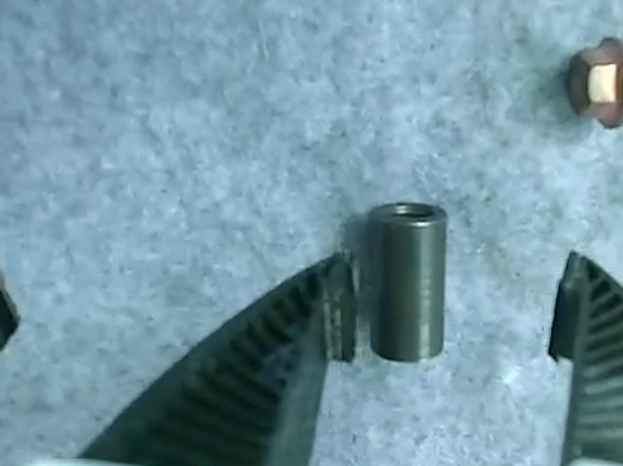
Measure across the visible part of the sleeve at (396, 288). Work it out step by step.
Real span ≈ 3.6 cm
Edges: (396, 203), (396, 360)
Span in pixels = 360 − 203 = 157 px
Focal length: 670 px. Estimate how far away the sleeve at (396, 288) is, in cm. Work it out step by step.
Depth = focal length × real span ÷ span in pixels = 670 × 3.6 ÷ 157 = 15.4 cm
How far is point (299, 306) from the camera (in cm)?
11.1
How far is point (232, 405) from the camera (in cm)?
8.9
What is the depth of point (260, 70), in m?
0.155
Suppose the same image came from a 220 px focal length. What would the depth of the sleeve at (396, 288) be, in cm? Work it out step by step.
Depth = focal length × real span ÷ span in pixels = 220 × 3.6 ÷ 157 = 5.0 cm
